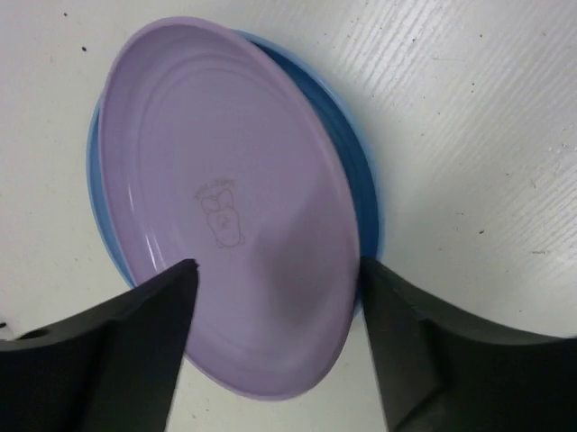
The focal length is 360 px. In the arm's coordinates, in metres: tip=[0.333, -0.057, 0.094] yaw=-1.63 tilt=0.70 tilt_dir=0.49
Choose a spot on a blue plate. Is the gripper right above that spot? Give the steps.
Blue plate: pixel (364, 198)
Where the gripper would land: (308, 238)
Error right in the picture: about 0.027 m
Error up in the picture: about 0.023 m
Picture right, in the arm's axes = (cos(yaw), sin(yaw)) = (cos(-1.63), sin(-1.63)) = (-0.059, -0.998)
Picture up, in the arm's axes = (-sin(yaw), cos(yaw)) = (0.998, -0.059)
Move = error right * picture right + error up * picture up = 0.027 * (-0.059, -0.998) + 0.023 * (0.998, -0.059) = (0.021, -0.028) m
New position = tip + move = (0.333, -0.057) + (0.021, -0.028) = (0.354, -0.085) m
Distance to move = sqrt(0.021^2 + (-0.028)^2) = 0.035 m
Lined up (within 0.02 m)? 0.035 >= 0.02, so no
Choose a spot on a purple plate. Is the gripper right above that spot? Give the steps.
Purple plate: pixel (225, 208)
Where the gripper would land: (308, 238)
Error right in the picture: about -0.054 m
Error up in the picture: about 0.009 m
Picture right, in the arm's axes = (cos(yaw), sin(yaw)) = (cos(-1.63), sin(-1.63)) = (-0.059, -0.998)
Picture up, in the arm's axes = (-sin(yaw), cos(yaw)) = (0.998, -0.059)
Move = error right * picture right + error up * picture up = -0.054 * (-0.059, -0.998) + 0.009 * (0.998, -0.059) = (0.012, 0.053) m
New position = tip + move = (0.333, -0.057) + (0.012, 0.053) = (0.345, -0.004) m
Distance to move = sqrt(0.012^2 + 0.053^2) = 0.054 m
Lined up (within 0.02 m)? 0.054 >= 0.02, so no
